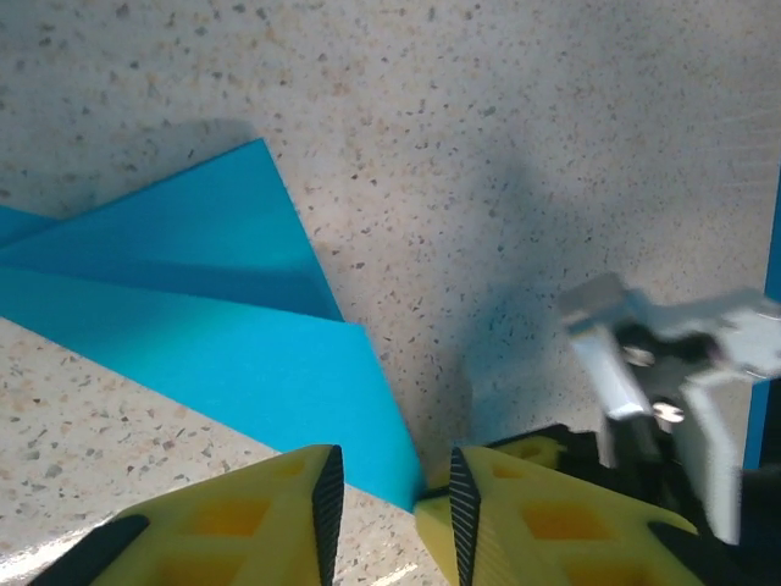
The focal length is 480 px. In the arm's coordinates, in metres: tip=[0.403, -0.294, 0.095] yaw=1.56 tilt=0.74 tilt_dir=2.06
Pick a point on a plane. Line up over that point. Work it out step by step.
Plane: pixel (220, 305)
Going straight down, the gripper lands at: (244, 367)
Gap right in the image: about -0.007 m
Gap up in the image: about 0.022 m
Image right, in the arm's axes = (cos(yaw), sin(yaw)) = (cos(1.56), sin(1.56)) = (0.011, 1.000)
Image up, in the arm's axes = (-sin(yaw), cos(yaw)) = (-1.000, 0.011)
Move = gap right * image right + gap up * image up = -0.007 * (0.011, 1.000) + 0.022 * (-1.000, 0.011) = (-0.022, -0.007) m
Goal = tip + move = (0.403, -0.294) + (-0.022, -0.007) = (0.381, -0.301) m
Distance to move = sqrt((-0.022)^2 + (-0.007)^2) = 0.023 m
Already lined up (within 0.02 m)? 0.023 >= 0.02, so no
